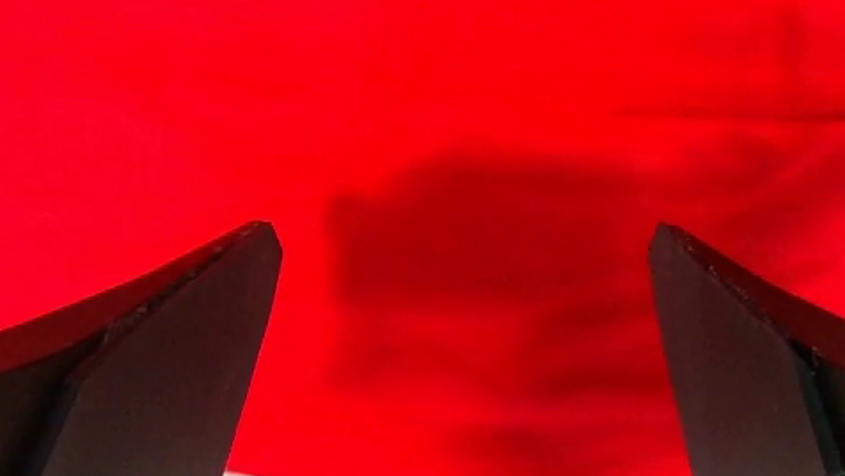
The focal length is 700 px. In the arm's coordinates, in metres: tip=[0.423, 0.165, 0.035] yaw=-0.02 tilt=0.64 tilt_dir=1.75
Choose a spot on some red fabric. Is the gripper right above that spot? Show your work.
Red fabric: pixel (465, 7)
Spot straight below the gripper: (480, 209)
Gap right in the image ≈ -0.003 m
Gap up in the image ≈ 0.048 m
Image right, in the arm's axes = (cos(yaw), sin(yaw)) = (cos(-0.02), sin(-0.02)) = (1.000, -0.020)
Image up, in the arm's axes = (-sin(yaw), cos(yaw)) = (0.020, 1.000)
Move = gap right * image right + gap up * image up = -0.003 * (1.000, -0.020) + 0.048 * (0.020, 1.000) = (-0.002, 0.048) m
New position = tip + move = (0.423, 0.165) + (-0.002, 0.048) = (0.421, 0.213) m
Distance to move = sqrt((-0.002)^2 + 0.048^2) = 0.048 m
Lined up (within 0.02 m)? 0.048 >= 0.02, so no
